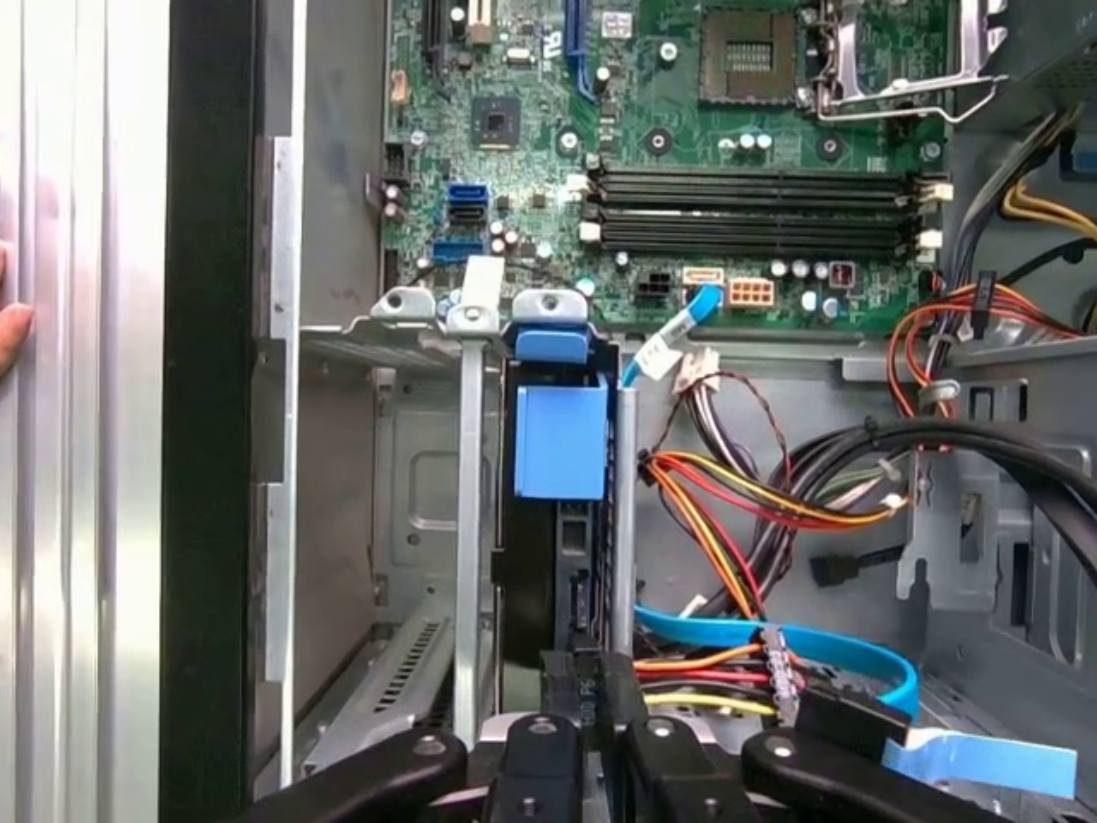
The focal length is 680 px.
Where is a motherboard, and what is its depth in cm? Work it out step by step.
Location: (638, 150)
Endpoints: (385, 161), (942, 168)
Apparent size = √((942 - 385)² + (168 - 161)²) = 557 px
True size ≈ 24.0 cm
Distance from the camera = focal length · true size / apparent size = 680 · 24.0 / 557 = 29.3 cm
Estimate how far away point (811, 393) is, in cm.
30.4
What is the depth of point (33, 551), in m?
0.320
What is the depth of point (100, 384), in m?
0.318
